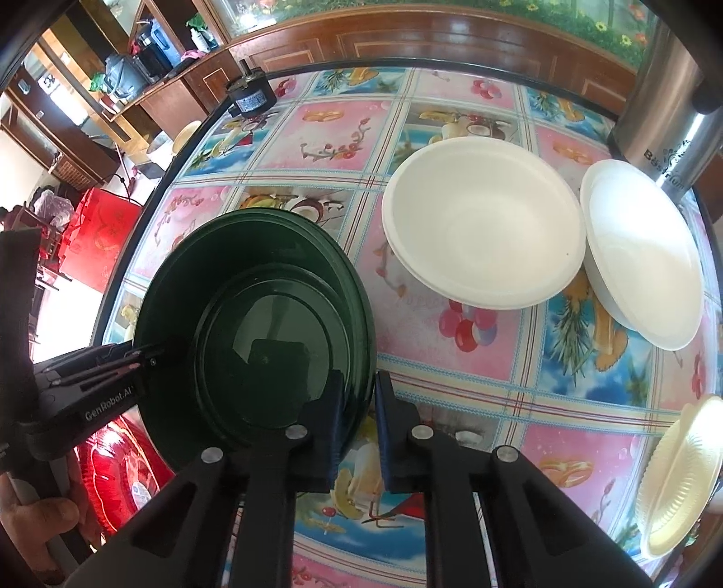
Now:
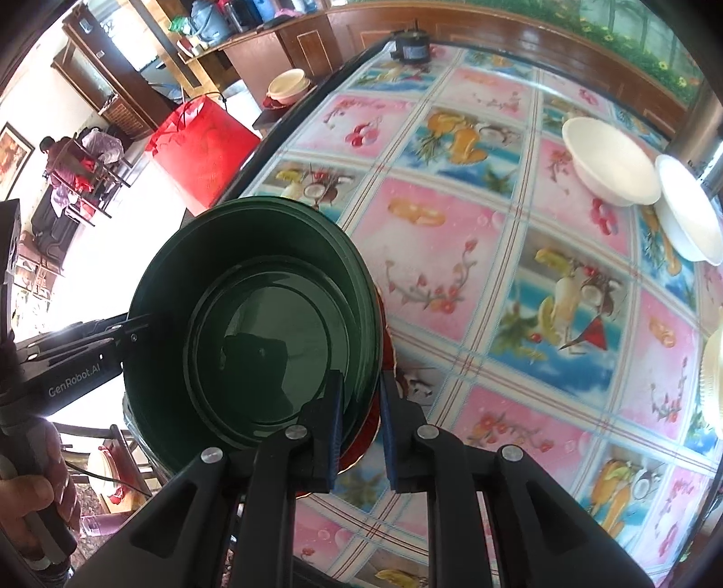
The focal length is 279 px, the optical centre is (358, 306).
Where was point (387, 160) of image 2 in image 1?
hidden
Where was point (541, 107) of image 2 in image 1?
[398, 133]
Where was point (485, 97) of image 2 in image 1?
[316, 146]
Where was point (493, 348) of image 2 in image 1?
hidden
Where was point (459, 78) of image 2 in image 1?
[296, 122]
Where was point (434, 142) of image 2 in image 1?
hidden
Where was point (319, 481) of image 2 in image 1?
on the gripper
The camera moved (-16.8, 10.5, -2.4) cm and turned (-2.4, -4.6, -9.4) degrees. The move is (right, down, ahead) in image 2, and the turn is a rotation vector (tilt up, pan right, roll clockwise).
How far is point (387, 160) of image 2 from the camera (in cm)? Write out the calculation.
In image 1: hidden, so can't triangulate
Estimated depth ≈ 26.4 cm
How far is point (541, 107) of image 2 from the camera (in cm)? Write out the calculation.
In image 1: (398, 133)
Lens distortion: too large to triangulate
Estimated depth ≈ 25.0 cm
